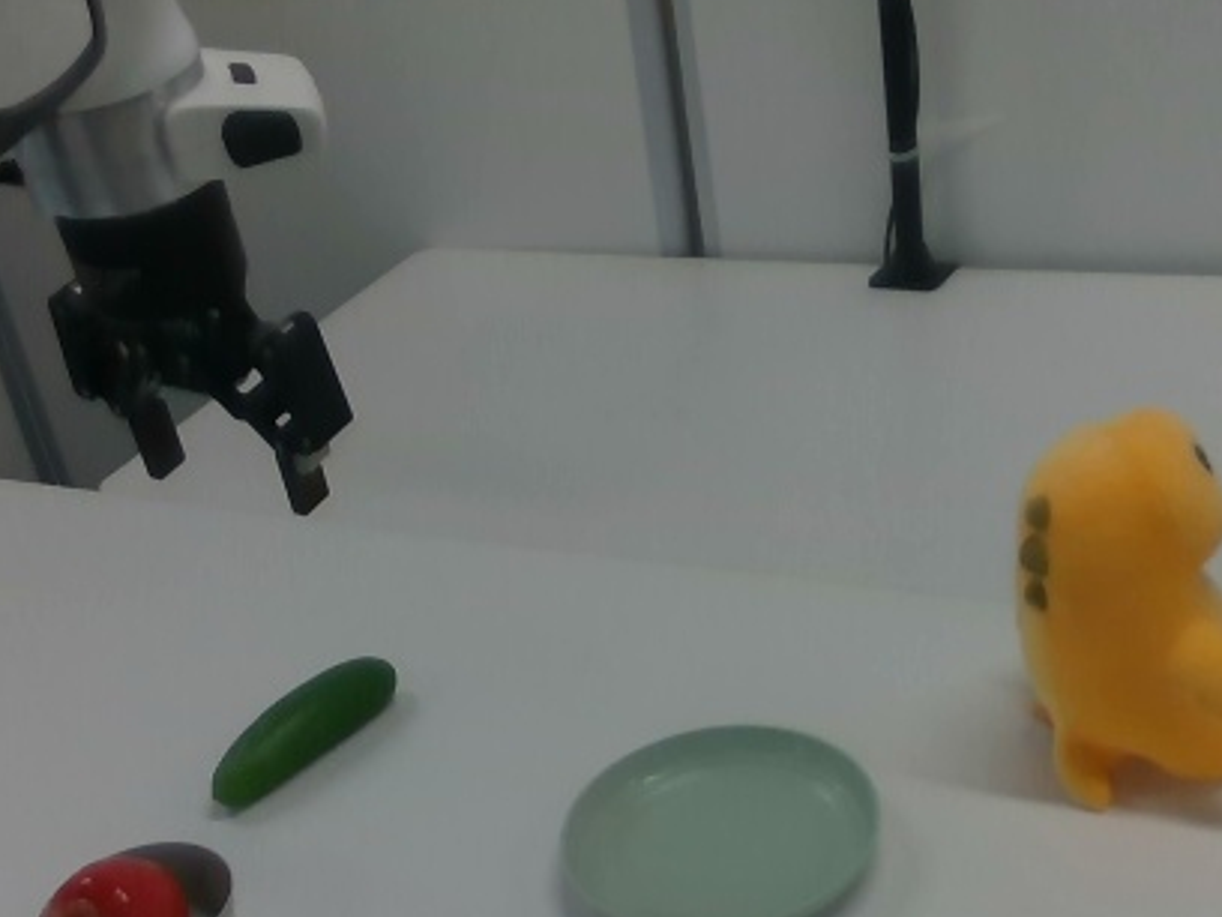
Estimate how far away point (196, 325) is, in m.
0.828
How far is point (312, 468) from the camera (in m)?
0.868
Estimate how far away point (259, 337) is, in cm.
82.2
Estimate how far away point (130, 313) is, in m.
0.804
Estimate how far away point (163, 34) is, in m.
0.744
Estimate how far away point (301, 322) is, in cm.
82.3
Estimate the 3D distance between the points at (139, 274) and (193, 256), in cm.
2.4
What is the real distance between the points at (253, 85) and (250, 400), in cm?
14.3
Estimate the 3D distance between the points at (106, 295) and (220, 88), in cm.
10.5
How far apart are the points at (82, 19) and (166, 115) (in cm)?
6.9
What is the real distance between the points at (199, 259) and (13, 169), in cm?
8.5
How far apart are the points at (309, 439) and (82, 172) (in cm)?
15.3
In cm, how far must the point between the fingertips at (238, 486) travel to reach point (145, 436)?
5.2
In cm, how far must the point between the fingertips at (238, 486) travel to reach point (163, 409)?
5.5
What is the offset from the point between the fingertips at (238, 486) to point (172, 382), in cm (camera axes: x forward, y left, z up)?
-4.7, 2.1, 4.6
